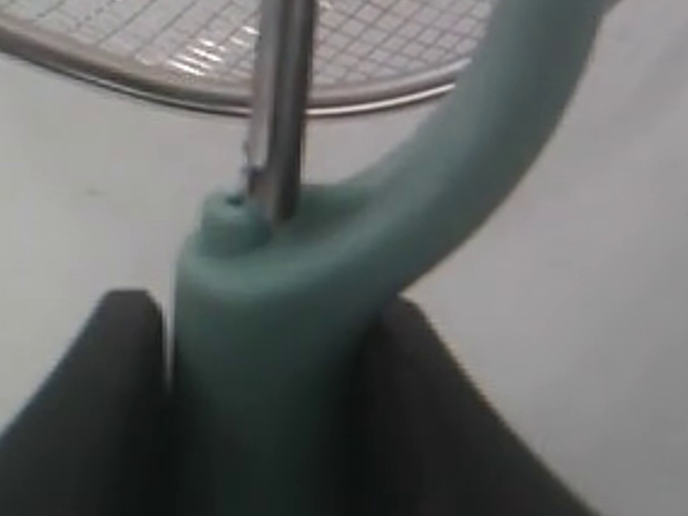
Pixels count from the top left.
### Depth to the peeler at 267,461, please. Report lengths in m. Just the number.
0.111

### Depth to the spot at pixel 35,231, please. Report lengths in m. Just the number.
0.265

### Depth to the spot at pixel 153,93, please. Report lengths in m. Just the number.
0.201

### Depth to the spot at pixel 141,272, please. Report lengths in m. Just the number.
0.270

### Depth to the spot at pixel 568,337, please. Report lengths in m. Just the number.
0.289

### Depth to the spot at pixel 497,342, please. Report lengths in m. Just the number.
0.286

